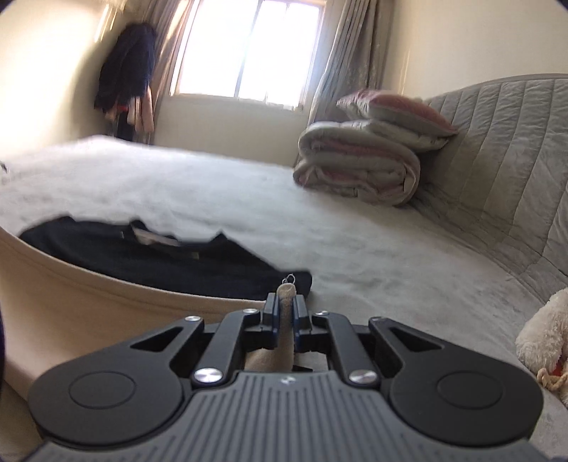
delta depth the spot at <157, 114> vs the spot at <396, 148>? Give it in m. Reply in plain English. Around 1.34 meters, I think.
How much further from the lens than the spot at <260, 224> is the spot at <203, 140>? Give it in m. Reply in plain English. That's about 1.91 meters.
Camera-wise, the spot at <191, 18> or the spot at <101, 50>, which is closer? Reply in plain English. The spot at <101, 50> is closer to the camera.
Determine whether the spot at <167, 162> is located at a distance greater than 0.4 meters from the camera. Yep.
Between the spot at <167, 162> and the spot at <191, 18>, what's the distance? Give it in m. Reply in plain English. Straight line: 2.29 meters.
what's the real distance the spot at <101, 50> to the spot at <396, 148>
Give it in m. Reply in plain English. Roughly 2.69 meters.
